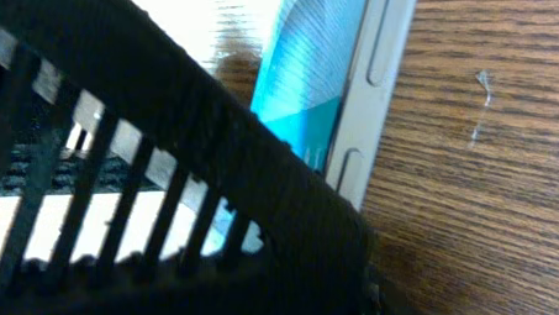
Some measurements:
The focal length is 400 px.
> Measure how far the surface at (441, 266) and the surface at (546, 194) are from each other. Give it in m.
Roughly 0.028 m.
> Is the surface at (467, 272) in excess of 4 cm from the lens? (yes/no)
Yes.
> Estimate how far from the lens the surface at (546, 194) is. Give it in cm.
Roughly 8.7 cm.
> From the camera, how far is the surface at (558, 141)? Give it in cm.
Roughly 8.5 cm.
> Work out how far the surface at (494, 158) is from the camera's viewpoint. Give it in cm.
Roughly 9.3 cm.
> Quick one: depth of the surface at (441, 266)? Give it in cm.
Roughly 9.9 cm.
